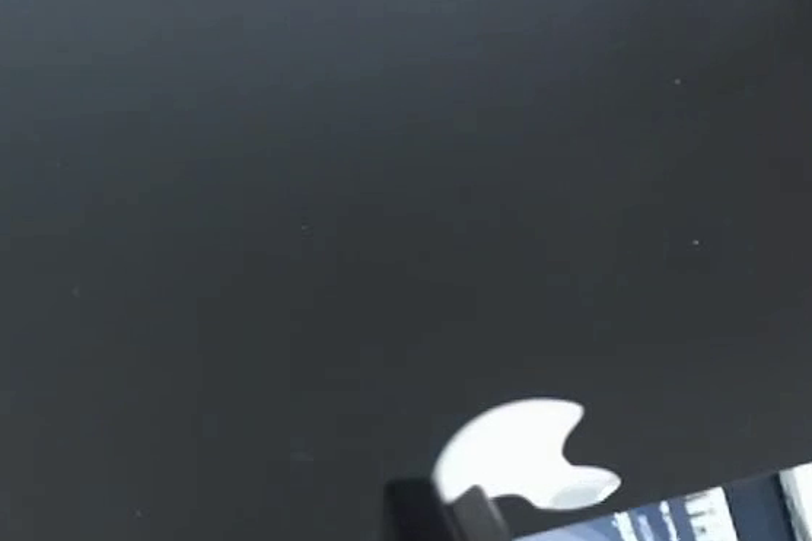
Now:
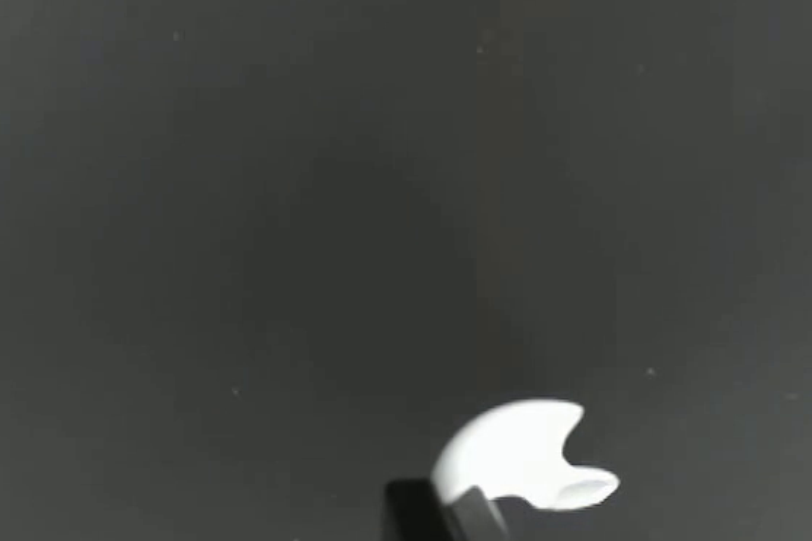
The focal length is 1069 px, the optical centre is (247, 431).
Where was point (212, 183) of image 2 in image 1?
[64, 24]
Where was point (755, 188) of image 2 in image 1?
[370, 119]
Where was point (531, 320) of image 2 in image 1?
[236, 170]
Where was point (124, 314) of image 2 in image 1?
[0, 94]
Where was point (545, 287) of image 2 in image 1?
[246, 150]
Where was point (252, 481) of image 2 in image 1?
[56, 239]
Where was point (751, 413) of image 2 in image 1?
[367, 280]
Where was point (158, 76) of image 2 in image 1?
out of view
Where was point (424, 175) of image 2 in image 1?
[183, 55]
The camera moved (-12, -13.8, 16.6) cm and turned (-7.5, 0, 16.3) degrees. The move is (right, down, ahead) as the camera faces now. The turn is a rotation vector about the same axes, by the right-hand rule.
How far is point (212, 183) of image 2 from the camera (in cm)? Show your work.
Match in image 1: (64, 24)
Lens distortion: small
Corrected for the turn = (64, 24) rotated by (7.5, 0, -16.3) degrees = (-80, -70)
Disparity in x = -80 - 212 = -292 px
Pixels from centre = -80 - 247 = -327 px
Depth = (focal length × move right - pixels from centre × move ahead) / disparity = (1069 × (-12) - (-327) × 16.6) / (-292) = (-12828 - (-5428.2)) / (-292) = -7399.8 / (-292) = 25.3 cm
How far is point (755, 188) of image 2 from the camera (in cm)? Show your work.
Match in image 1: (370, 119)
Lens distortion: small
Corrected for the turn = (370, 119) rotated by (7.5, 0, -16.3) degrees = (259, -62)
Disparity in x = 259 - 755 = -496 px
Pixels from centre = 259 - 247 = 12 px
Depth = (focal length × move right - pixels from centre × move ahead) / disparity = (1069 × (-12) - 12 × 16.6) / (-496) = (-12828 - 199.2) / (-496) = -13027.2 / (-496) = 26.3 cm
